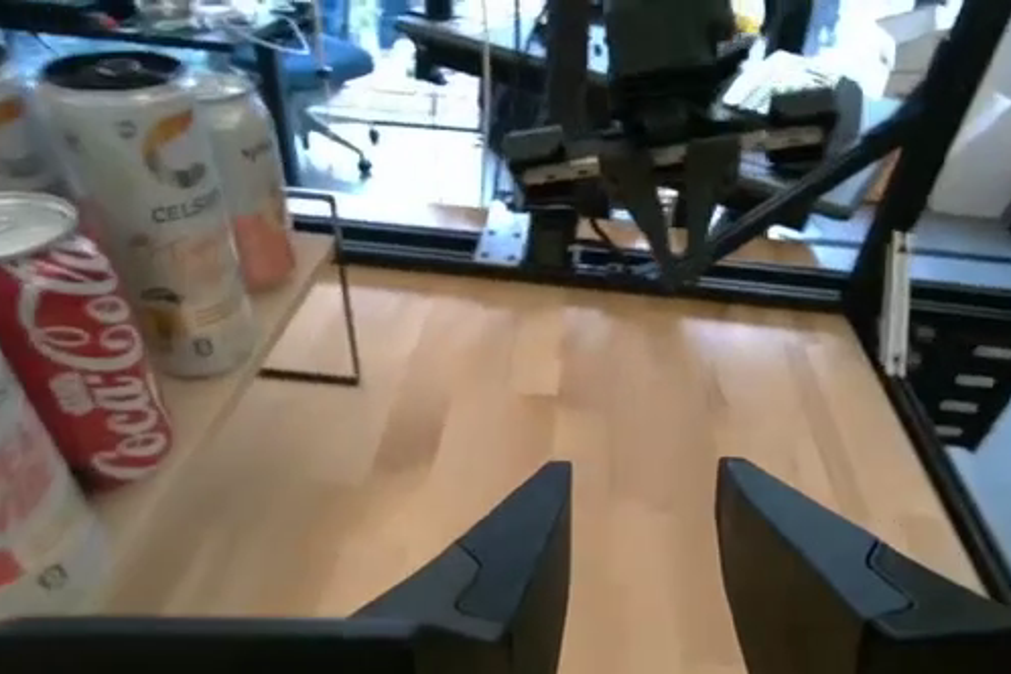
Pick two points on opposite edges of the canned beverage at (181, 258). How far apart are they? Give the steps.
Physical size ~ 16.0 cm
Endpoints: (101, 53), (225, 371)
Size in the image = sqrt((225 - 101)**2 + (371 - 53)**2) = 341 px
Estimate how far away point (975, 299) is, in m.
0.785
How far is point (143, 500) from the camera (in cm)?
29.6
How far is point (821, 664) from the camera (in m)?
0.067
